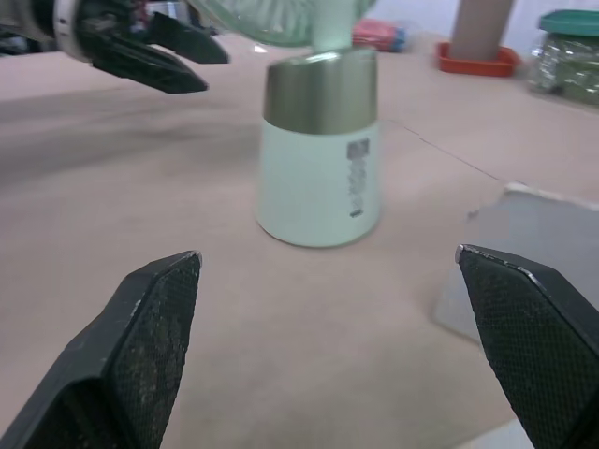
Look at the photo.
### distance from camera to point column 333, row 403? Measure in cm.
13.8

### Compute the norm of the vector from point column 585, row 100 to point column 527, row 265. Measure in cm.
43.7

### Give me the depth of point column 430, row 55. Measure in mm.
571

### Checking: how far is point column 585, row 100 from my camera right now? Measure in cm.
39.4

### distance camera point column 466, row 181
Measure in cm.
26.5

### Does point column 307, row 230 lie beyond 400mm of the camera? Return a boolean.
False

